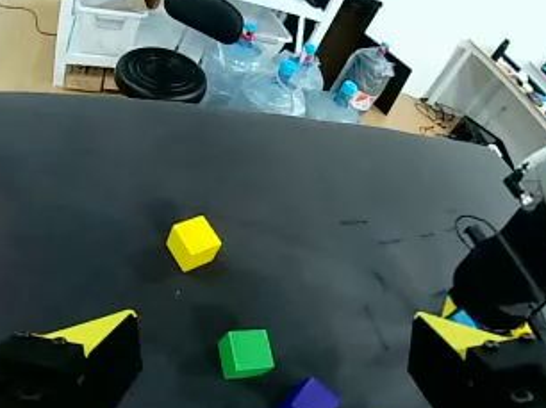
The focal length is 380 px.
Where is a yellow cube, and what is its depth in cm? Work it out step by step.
Position in the image: (191, 243)
Edges: (174, 254), (213, 229)
Size in pixels = sqrt((213 - 174)^2 + (254 - 229)^2) = 46 px
True size ≈ 3.8 cm
Distance from the camera = focal length * true size / size in pixels = 380 * 3.8 / 46 = 31.4 cm
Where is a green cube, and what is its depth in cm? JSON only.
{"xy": [247, 351], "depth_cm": 24.4}
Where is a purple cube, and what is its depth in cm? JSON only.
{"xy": [311, 405], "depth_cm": 23.0}
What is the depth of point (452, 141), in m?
0.75
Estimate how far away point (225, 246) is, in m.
0.34
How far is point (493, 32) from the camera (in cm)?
236.5
